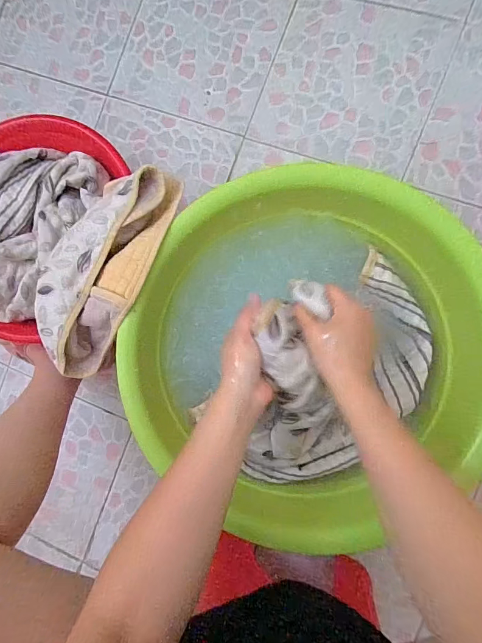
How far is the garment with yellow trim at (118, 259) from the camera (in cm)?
52.1
